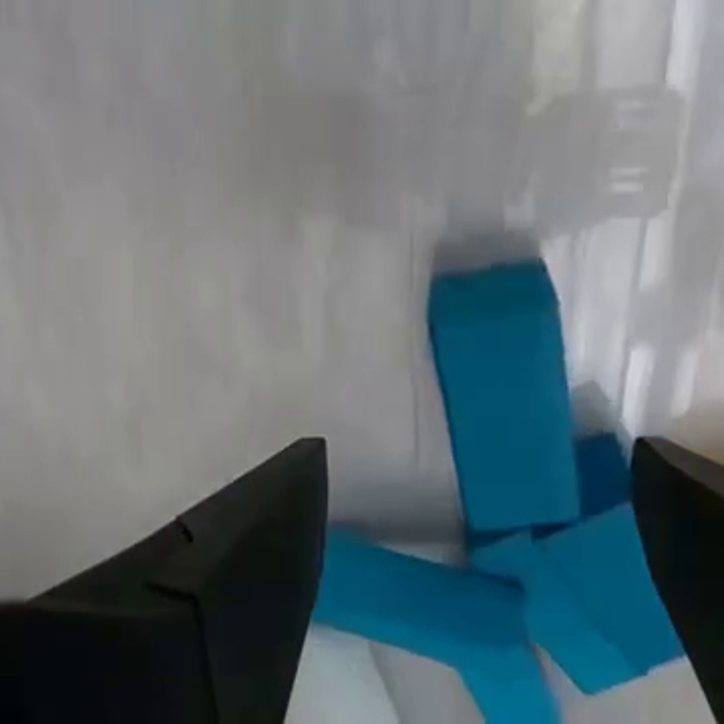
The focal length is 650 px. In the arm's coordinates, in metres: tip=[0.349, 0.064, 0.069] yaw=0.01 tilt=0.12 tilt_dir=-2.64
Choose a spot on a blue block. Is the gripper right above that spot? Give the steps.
Blue block: pixel (493, 308)
Spot straight below the gripper: (478, 364)
Gap right in the picture ~ 0.003 m
Gap up in the picture ~ 0.013 m
Picture right, in the arm's axes = (cos(yaw), sin(yaw)) = (cos(0.01), sin(0.01)) = (1.000, 0.010)
Picture up, in the arm's axes = (-sin(yaw), cos(yaw)) = (-0.010, 1.000)
Move = gap right * picture right + gap up * picture up = 0.003 * (1.000, 0.010) + 0.013 * (-0.010, 1.000) = (0.003, 0.013) m
Target = tip + move = (0.349, 0.064) + (0.003, 0.013) = (0.352, 0.077) m
Distance to move = sqrt(0.003**2 + 0.013**2) = 0.013 m
Lined up (within 0.02 m)? 0.013 < 0.02, so yes
